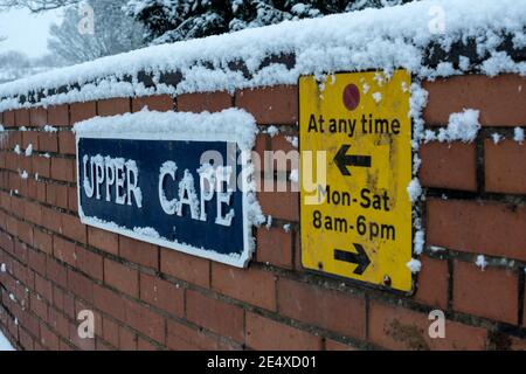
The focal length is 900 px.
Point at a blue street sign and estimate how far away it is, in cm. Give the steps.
Location: (166, 192)
Opposite edges: (77, 164), (248, 222)
Span in pixels = sqrt((248 - 77)**2 + (222 - 164)**2) = 181 px
Physical span ~ 32.4 cm
Depth = focal length * physical span / span in pixels = 900 * 32.4 / 181 = 161.1 cm
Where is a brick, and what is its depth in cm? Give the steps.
Location: (417, 331)
Opposite edges: (368, 323), (485, 343)
Span in pixels = sqrt((485 - 368)**2 + (343 - 323)**2) = 119 px
Physical span ~ 16.1 cm
Depth = focal length * physical span / span in pixels = 900 * 16.1 / 119 = 121.8 cm
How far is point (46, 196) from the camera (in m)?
2.200
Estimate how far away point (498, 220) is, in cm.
112.9
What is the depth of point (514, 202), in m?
1.117
